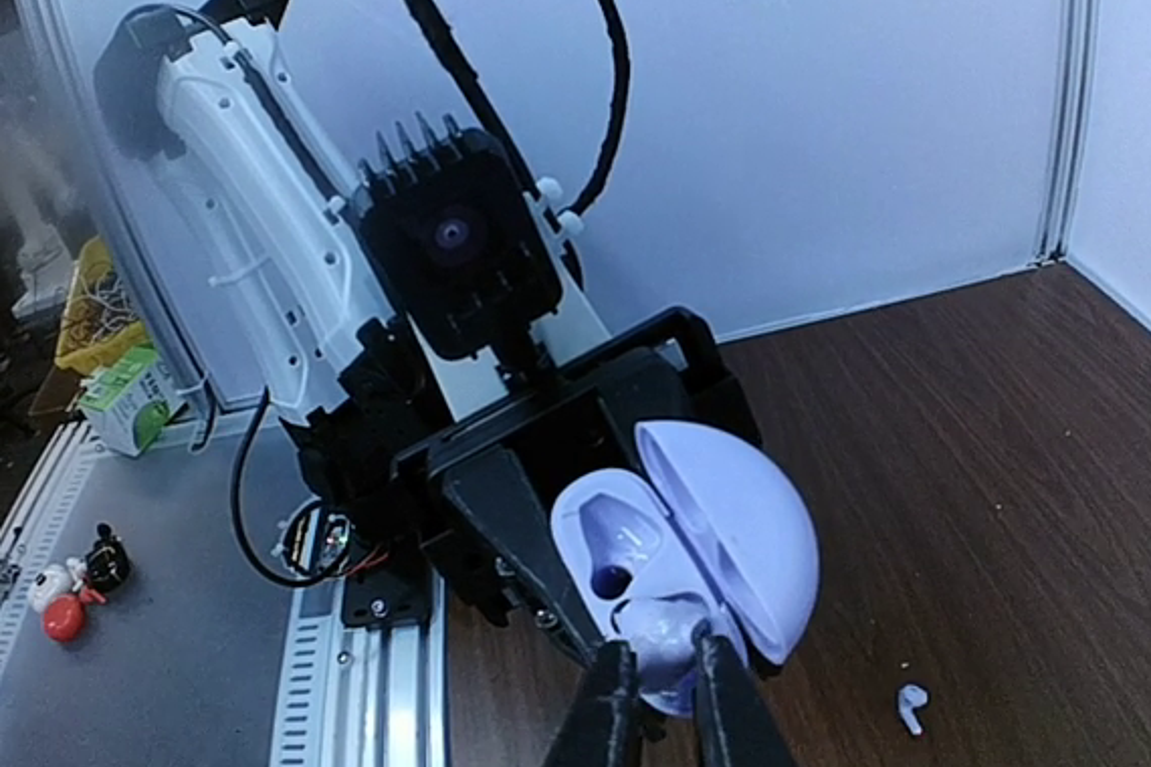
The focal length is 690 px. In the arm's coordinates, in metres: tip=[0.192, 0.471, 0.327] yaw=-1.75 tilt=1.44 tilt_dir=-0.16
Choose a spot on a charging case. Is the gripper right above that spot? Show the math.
Charging case: at (715, 543)
Going straight down, the gripper lands at: (675, 704)
Error right in the picture ≈ 0.009 m
Error up in the picture ≈ 0.020 m
Picture right, in the arm's axes = (cos(yaw), sin(yaw)) = (cos(-1.75), sin(-1.75)) = (-0.178, -0.984)
Picture up, in the arm's axes = (-sin(yaw), cos(yaw)) = (0.984, -0.178)
Move = error right × picture right + error up × picture up = 0.009 × (-0.178, -0.984) + 0.020 × (0.984, -0.178) = (0.018, -0.012) m
Goal = tip + move = (0.192, 0.471) + (0.018, -0.012) = (0.210, 0.459) m
Distance to move = √(0.018² + (-0.012)²) = 0.022 m
Lined up (within 0.02 m)? 0.022 ≥ 0.02, so no
